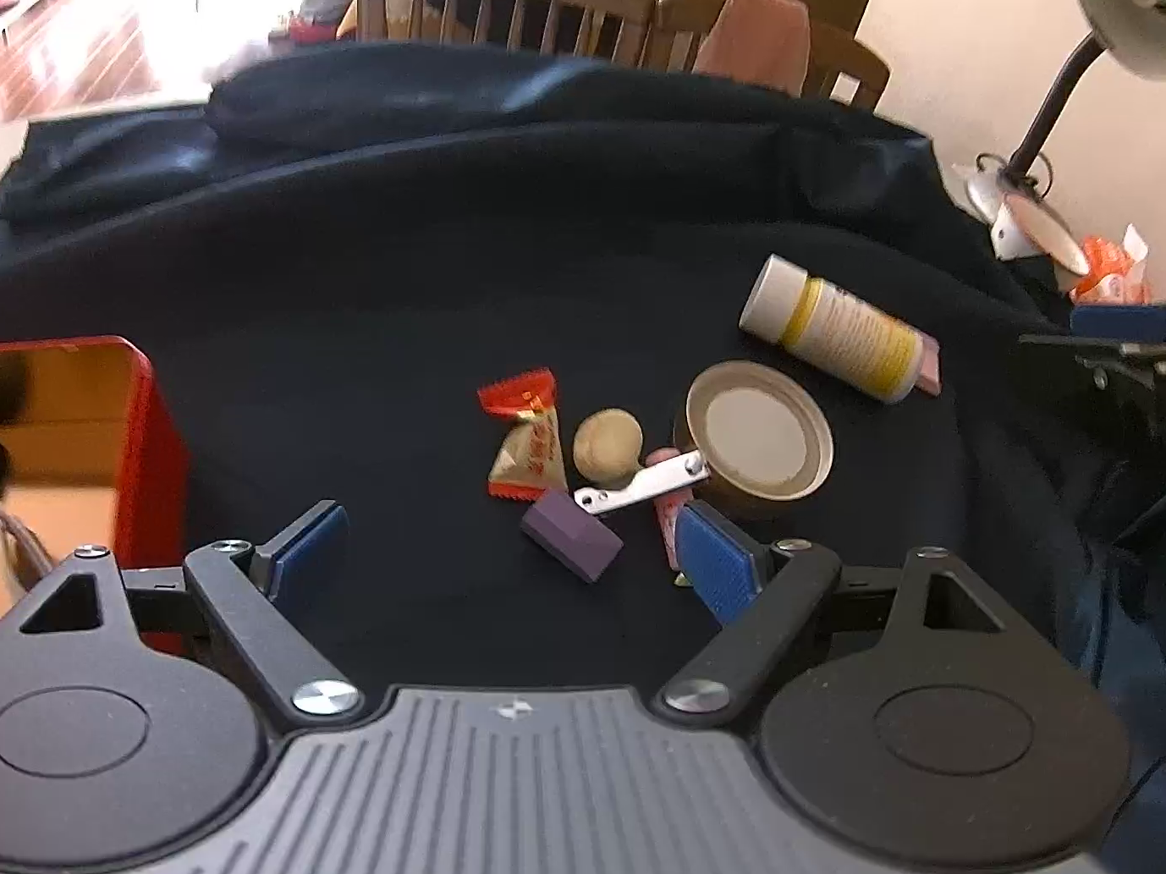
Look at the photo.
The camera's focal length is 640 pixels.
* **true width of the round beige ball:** 3 cm
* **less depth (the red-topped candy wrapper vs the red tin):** the red tin
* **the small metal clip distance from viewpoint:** 25 cm
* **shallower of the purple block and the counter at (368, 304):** the purple block
